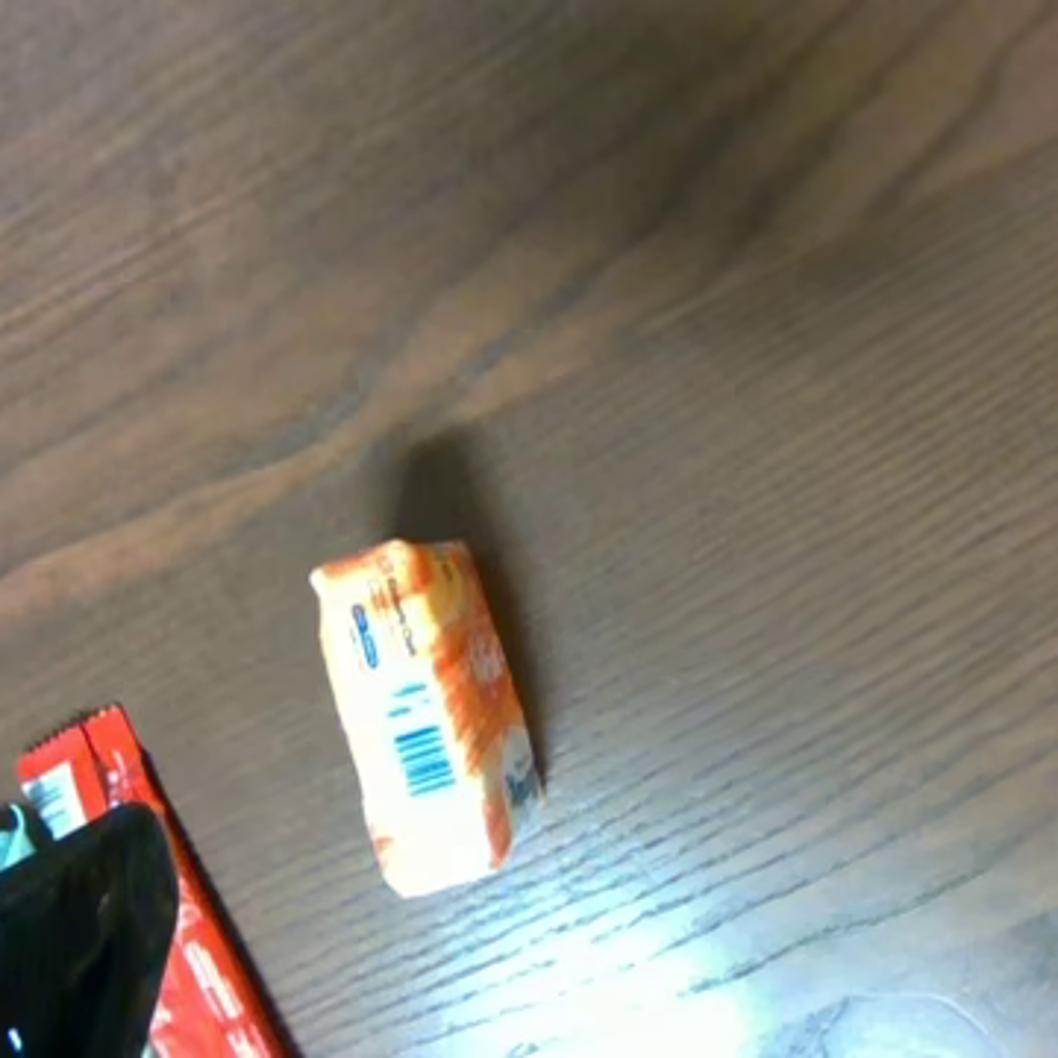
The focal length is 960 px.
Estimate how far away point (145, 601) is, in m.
0.265
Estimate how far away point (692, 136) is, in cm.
25.5
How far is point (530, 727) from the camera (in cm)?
25.4
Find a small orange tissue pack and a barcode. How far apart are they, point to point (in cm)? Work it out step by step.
Small orange tissue pack: at (427, 703), depth ≈ 20.4 cm
Barcode: at (48, 792), depth ≈ 26.3 cm
Difference in the image plane ≈ 12.4 cm
Depth difference = 26.3 − 20.4 = 5.9 cm
Total distance = √(difference in the image plane² + depth difference²) = √(12.4² + 5.9²) = 13.7 cm
